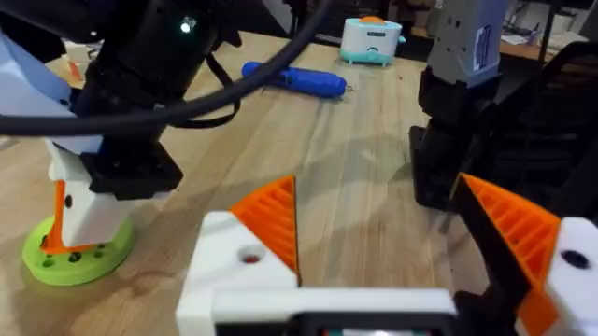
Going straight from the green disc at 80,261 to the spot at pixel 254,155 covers 25 cm.
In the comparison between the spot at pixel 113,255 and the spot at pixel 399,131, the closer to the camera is the spot at pixel 113,255.
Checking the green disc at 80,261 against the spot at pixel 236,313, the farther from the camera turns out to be the green disc at 80,261.
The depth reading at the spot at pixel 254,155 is 48 cm.
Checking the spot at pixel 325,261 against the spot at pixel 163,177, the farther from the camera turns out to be the spot at pixel 325,261.
